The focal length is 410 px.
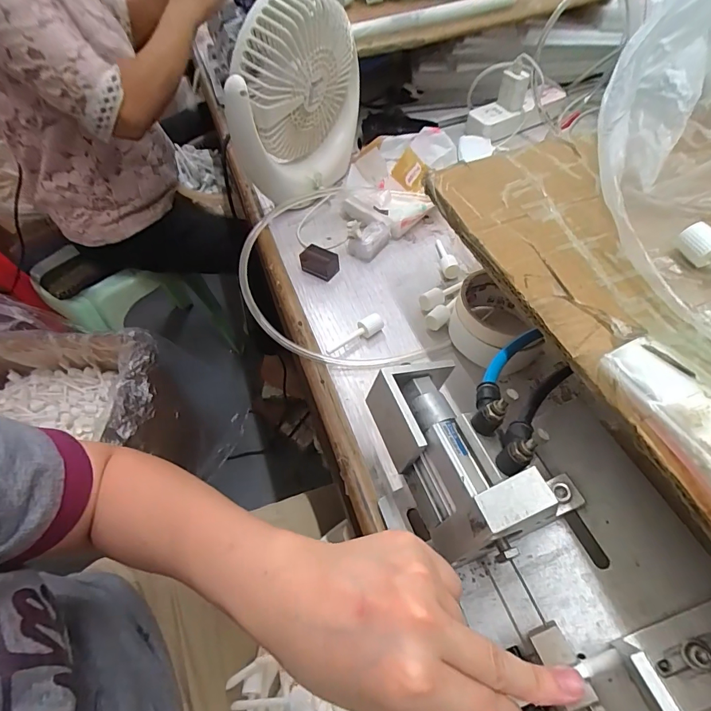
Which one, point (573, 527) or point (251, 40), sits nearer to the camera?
point (573, 527)

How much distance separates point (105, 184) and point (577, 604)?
2.963ft

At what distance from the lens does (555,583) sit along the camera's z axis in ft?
0.793

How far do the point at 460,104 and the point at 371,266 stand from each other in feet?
1.266

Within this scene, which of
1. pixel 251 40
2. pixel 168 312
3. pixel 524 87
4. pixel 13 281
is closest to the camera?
pixel 251 40

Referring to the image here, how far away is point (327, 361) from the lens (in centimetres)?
38.9

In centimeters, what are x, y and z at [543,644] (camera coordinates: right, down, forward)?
(9.3, 14.3, 20.5)

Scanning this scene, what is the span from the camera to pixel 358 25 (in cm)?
55.9

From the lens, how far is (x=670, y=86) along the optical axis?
27.4 cm

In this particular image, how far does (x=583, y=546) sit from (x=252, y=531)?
19.4 centimetres

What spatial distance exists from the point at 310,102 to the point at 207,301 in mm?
853

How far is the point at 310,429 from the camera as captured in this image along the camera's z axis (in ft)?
3.569

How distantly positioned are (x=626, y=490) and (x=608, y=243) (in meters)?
0.157

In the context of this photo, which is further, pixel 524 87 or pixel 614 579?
pixel 524 87

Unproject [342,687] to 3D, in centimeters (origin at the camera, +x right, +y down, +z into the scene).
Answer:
(-0.6, 13.8, 17.2)

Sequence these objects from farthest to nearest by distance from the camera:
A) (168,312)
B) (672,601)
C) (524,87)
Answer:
1. (168,312)
2. (524,87)
3. (672,601)

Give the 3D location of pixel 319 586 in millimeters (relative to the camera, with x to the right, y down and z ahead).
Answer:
(-17, 107, 192)

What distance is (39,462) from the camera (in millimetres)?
242

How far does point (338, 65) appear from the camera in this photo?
47.9 cm

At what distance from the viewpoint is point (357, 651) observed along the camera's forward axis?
16.7 centimetres

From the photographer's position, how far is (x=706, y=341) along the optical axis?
216 millimetres

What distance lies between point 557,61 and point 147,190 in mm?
774

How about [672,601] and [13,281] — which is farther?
[13,281]
